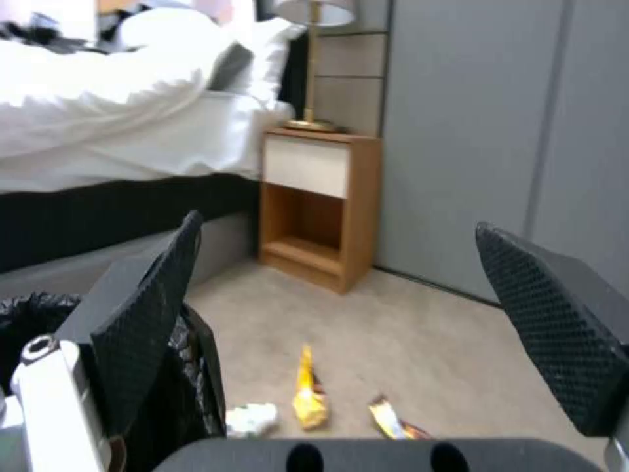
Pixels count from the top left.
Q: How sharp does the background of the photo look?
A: Somewhat blurry
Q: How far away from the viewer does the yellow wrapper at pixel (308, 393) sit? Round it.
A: About 70 cm.
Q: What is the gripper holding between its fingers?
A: Nothing
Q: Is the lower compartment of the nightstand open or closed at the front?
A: The lower compartment is open at the front.
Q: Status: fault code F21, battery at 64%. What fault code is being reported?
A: The reported fault code is F21.
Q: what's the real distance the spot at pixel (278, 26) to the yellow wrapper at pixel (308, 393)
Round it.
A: About 112 cm.
